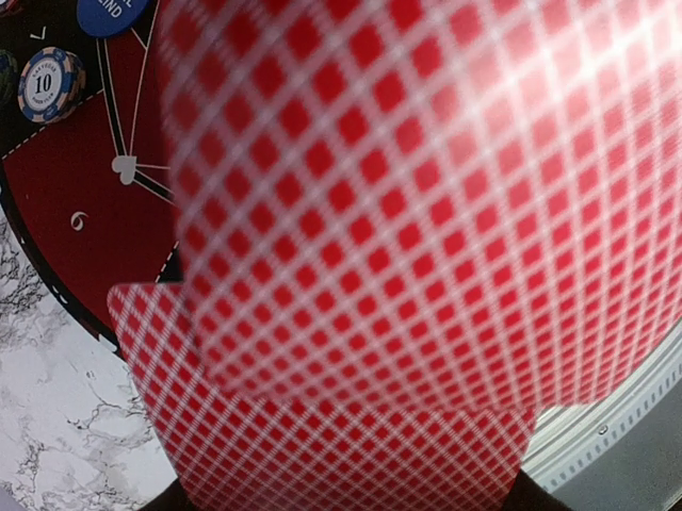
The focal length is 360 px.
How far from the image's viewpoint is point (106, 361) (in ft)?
0.62

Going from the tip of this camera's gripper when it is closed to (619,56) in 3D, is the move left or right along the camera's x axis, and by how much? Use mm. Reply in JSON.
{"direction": "right", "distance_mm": 26}

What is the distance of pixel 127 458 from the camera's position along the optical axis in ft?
0.70

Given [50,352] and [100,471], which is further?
[100,471]

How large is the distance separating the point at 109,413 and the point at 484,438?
0.25 metres

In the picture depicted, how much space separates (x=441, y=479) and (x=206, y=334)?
1.78 inches

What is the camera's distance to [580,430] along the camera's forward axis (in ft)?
0.79

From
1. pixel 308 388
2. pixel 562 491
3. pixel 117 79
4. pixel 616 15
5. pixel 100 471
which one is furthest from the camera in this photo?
pixel 562 491

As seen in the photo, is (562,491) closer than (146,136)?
No

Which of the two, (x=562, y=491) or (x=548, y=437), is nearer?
(x=548, y=437)

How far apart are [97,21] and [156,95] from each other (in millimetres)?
60

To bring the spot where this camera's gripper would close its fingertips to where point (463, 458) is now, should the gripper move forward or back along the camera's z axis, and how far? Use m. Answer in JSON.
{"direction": "back", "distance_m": 0.042}

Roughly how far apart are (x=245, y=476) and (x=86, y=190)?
178mm

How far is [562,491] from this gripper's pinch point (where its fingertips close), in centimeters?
33.0

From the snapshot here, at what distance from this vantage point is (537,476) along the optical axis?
0.25 meters

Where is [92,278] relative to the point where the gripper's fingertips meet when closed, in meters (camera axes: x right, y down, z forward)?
(-0.147, -0.044, 0.077)

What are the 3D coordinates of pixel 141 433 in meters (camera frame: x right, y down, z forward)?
(-0.146, 0.121, 0.206)

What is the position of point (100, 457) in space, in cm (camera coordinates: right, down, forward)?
(-19.8, 15.6, 21.3)

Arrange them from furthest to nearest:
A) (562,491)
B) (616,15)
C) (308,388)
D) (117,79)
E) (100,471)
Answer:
(562,491) > (100,471) > (117,79) > (308,388) > (616,15)

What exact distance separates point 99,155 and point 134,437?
0.19 meters

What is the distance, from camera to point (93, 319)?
17.8 centimetres

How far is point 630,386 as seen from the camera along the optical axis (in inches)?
9.26

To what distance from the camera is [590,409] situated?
0.772ft

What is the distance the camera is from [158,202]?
163 mm

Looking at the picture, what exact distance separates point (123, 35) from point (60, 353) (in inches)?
7.93

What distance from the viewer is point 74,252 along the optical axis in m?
0.17

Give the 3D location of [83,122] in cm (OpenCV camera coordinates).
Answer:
(-14.1, -7.4, 14.6)
